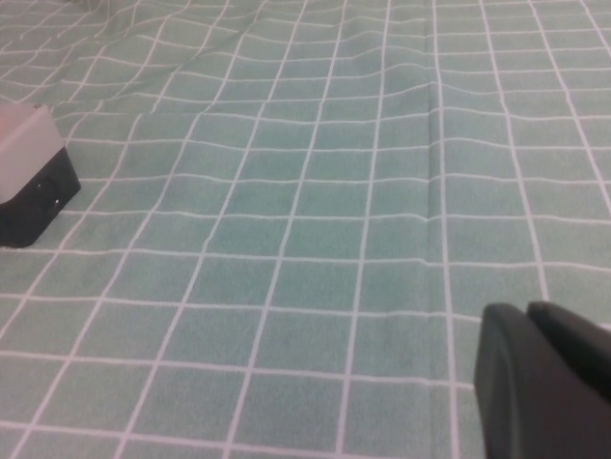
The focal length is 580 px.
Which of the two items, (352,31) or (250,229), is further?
(352,31)

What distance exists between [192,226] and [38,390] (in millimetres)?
134

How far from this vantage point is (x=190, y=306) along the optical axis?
322mm

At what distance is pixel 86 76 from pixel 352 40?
0.263 m

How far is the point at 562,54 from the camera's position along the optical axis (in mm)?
508

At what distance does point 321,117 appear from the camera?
46.9cm

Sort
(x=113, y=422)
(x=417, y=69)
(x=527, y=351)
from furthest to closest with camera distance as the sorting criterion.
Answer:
1. (x=417, y=69)
2. (x=113, y=422)
3. (x=527, y=351)

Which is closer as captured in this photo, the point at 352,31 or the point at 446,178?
the point at 446,178

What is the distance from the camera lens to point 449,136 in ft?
1.398

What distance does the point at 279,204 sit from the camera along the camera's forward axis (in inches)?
15.19

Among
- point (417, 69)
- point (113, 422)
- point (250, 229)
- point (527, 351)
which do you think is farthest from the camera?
point (417, 69)

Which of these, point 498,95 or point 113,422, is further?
point 498,95

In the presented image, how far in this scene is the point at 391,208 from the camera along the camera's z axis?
37.0 cm

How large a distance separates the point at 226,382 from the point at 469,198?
0.191 metres

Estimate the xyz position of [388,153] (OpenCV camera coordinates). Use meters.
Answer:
(0.059, -0.055, 0.419)

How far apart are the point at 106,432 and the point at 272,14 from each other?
50.6 centimetres

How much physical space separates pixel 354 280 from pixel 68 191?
22.0 centimetres

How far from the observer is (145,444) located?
0.259 m

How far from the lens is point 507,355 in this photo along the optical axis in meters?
0.080

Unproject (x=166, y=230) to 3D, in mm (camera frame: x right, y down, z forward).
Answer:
(-90, 1, 376)

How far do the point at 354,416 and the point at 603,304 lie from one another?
139mm

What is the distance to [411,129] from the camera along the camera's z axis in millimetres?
440

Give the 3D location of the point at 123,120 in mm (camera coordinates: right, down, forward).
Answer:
(-150, -90, 483)
